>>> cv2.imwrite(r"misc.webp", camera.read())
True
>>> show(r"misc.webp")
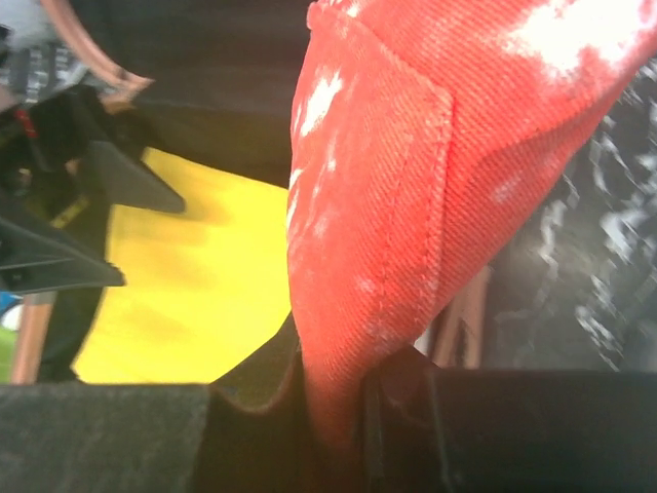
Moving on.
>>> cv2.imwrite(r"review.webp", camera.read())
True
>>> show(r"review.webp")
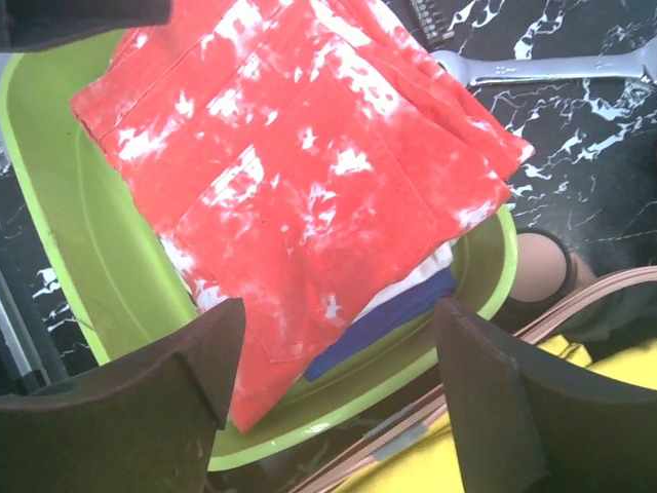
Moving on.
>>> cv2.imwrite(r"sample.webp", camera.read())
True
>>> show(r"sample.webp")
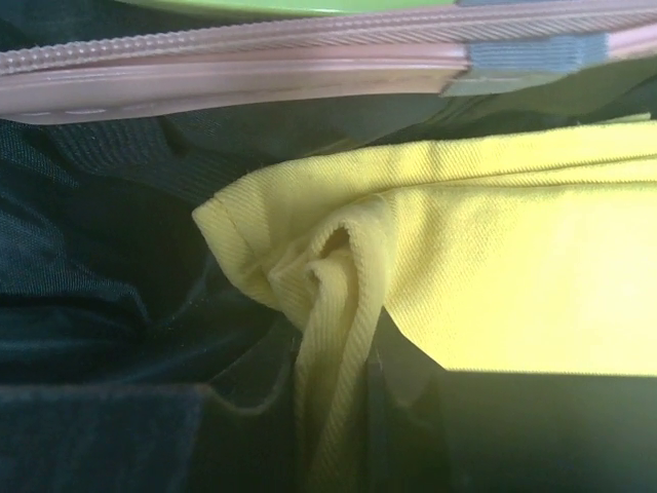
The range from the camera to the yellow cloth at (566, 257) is 6.3 inches.
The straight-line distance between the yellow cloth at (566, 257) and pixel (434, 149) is 2.5 inches.
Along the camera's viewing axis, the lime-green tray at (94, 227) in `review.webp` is 13.9 inches out.
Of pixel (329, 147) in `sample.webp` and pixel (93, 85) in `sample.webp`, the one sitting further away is pixel (329, 147) in `sample.webp`.
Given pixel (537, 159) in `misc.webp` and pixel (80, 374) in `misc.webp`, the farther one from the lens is pixel (80, 374) in `misc.webp`.
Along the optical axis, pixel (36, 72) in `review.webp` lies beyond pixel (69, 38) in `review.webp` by 6.3 inches.
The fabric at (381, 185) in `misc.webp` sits 3.1 inches from the camera.
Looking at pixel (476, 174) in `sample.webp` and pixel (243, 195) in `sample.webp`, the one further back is pixel (476, 174) in `sample.webp`.
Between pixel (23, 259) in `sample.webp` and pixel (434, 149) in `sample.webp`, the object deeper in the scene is pixel (434, 149) in `sample.webp`.
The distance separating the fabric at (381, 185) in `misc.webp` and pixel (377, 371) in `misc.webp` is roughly 1.4 inches.
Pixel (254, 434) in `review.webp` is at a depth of 11.4 inches.
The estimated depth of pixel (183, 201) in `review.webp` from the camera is 12.4 inches.
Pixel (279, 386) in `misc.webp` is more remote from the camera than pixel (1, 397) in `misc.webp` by 1.7 inches.
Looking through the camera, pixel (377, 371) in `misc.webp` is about 3.3 inches away.
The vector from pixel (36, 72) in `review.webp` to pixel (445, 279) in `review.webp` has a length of 13.6 inches.
